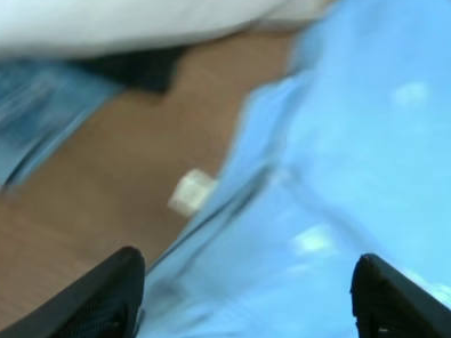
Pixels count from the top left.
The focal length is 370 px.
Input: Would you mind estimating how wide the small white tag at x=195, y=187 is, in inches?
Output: My estimate is 0.9in.
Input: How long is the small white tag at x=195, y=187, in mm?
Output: I'd guess 36mm.
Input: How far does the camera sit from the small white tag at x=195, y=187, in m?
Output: Its depth is about 0.289m.
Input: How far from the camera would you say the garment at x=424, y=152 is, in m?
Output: Maybe 0.301m.
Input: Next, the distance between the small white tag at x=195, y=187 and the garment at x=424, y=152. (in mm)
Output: Approximately 186mm.
